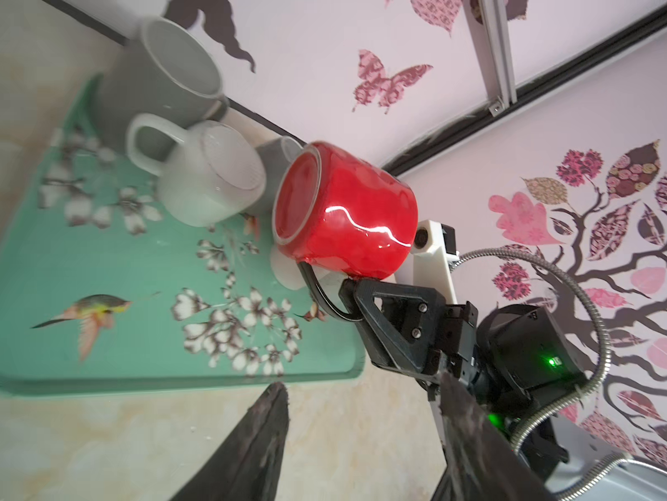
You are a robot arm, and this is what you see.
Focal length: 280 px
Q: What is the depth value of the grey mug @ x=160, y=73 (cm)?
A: Around 25.3 cm.
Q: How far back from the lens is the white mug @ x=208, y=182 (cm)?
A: Roughly 29.1 cm from the viewpoint.
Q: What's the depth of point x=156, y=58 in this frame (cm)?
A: I'd estimate 25.0 cm.
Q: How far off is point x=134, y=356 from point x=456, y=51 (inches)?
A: Roughly 27.5 in.
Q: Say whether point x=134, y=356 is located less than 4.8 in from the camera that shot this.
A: no
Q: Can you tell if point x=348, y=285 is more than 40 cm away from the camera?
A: no
